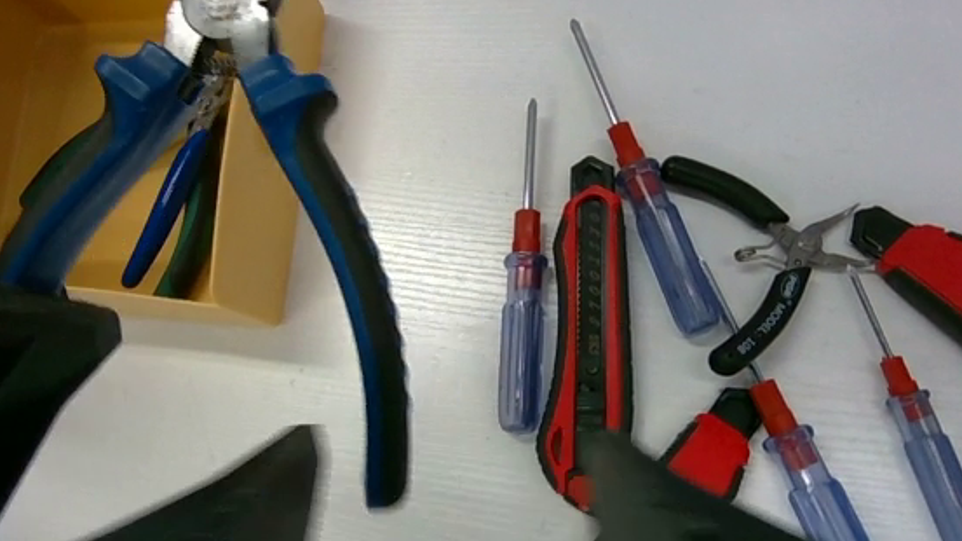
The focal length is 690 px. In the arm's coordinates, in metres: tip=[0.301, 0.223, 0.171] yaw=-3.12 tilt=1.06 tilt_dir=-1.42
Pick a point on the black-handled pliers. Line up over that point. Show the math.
Black-handled pliers: pixel (802, 245)
Spot straight below the gripper: (542, 459)
Gap right in the picture ≈ 0.114 m
Gap up in the picture ≈ 0.089 m
Picture right, in the arm's axes = (cos(yaw), sin(yaw)) = (cos(-3.12), sin(-3.12)) = (-1.000, -0.022)
Picture up, in the arm's axes = (-sin(yaw), cos(yaw)) = (0.022, -1.000)
Move = gap right × picture right + gap up × picture up = 0.114 × (-1.000, -0.022) + 0.089 × (0.022, -1.000) = (-0.112, -0.092) m
Target = tip + move = (0.301, 0.223) + (-0.112, -0.092) = (0.189, 0.131) m
Distance to move = √((-0.112)² + (-0.092)²) = 0.145 m
Already lined up (within 0.02 m)? 0.145 ≥ 0.02, so no
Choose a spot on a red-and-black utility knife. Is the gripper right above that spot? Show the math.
Red-and-black utility knife: pixel (593, 379)
Spot straight below the gripper: (542, 459)
Gap right in the picture ≈ 0.024 m
Gap up in the picture ≈ 0.033 m
Picture right, in the arm's axes = (cos(yaw), sin(yaw)) = (cos(-3.12), sin(-3.12)) = (-1.000, -0.022)
Picture up, in the arm's axes = (-sin(yaw), cos(yaw)) = (0.022, -1.000)
Move = gap right × picture right + gap up × picture up = 0.024 × (-1.000, -0.022) + 0.033 × (0.022, -1.000) = (-0.023, -0.034) m
Target = tip + move = (0.301, 0.223) + (-0.023, -0.034) = (0.278, 0.189) m
Distance to move = √((-0.023)² + (-0.034)²) = 0.041 m
Lined up (within 0.02 m)? 0.041 ≥ 0.02, so no
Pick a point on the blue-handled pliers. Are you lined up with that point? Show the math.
Blue-handled pliers: pixel (35, 248)
Spot straight below the gripper: (542, 459)
Gap right in the picture ≈ -0.091 m
Gap up in the picture ≈ 0.045 m
Picture right, in the arm's axes = (cos(yaw), sin(yaw)) = (cos(-3.12), sin(-3.12)) = (-1.000, -0.022)
Picture up, in the arm's axes = (-sin(yaw), cos(yaw)) = (0.022, -1.000)
Move = gap right × picture right + gap up × picture up = -0.091 × (-1.000, -0.022) + 0.045 × (0.022, -1.000) = (0.092, -0.043) m
Target = tip + move = (0.301, 0.223) + (0.092, -0.043) = (0.393, 0.180) m
Distance to move = √(0.092² + (-0.043)²) = 0.102 m
Lined up (within 0.02 m)? 0.102 ≥ 0.02, so no
